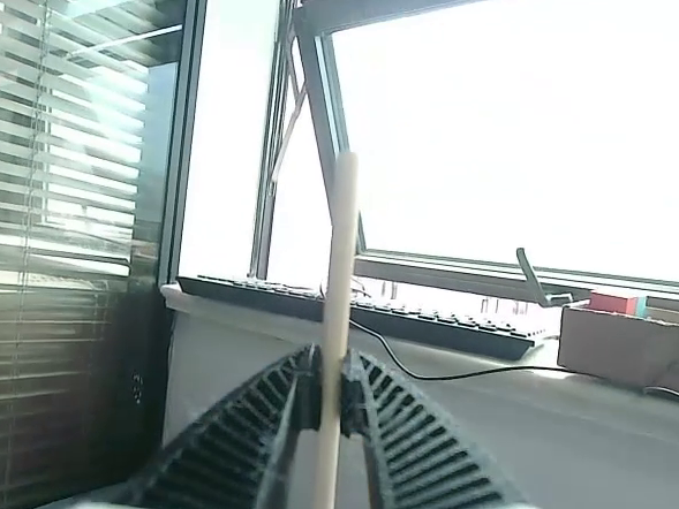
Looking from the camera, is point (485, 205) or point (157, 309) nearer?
point (157, 309)

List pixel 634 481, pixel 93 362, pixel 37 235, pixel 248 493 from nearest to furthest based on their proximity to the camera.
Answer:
pixel 248 493
pixel 634 481
pixel 37 235
pixel 93 362

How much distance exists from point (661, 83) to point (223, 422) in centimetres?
74.9

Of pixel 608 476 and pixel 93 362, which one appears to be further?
pixel 93 362

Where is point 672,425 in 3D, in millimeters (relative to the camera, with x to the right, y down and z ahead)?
(232, 119, 352)

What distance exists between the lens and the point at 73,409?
0.70 m

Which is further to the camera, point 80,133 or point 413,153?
point 413,153

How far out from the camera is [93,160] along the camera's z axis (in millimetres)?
692

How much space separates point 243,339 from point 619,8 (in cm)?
64.7

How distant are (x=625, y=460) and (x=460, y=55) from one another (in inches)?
24.38

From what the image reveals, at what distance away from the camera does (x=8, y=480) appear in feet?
2.13

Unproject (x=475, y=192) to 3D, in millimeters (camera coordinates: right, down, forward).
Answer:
(220, -100, 834)

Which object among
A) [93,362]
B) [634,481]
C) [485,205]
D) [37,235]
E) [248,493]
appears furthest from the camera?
[485,205]

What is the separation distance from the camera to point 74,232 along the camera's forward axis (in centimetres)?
68.5

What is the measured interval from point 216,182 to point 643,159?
1.983ft

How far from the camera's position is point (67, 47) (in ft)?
2.15

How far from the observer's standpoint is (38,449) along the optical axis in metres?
0.67

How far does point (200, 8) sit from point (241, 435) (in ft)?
2.48

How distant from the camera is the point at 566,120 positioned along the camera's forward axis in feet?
2.40

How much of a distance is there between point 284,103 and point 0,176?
432mm

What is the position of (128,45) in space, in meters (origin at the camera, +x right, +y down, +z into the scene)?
(-0.279, -0.277, 0.710)

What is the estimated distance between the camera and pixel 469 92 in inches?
31.65

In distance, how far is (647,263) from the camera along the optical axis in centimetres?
70.8
